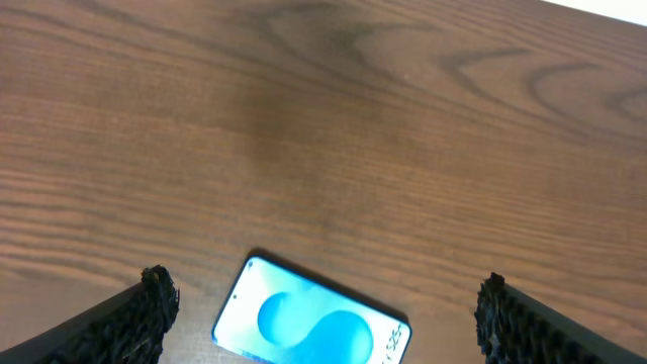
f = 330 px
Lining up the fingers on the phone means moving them 2.5 centimetres to the left and 15.3 centimetres down.
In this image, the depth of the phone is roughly 27.6 centimetres.
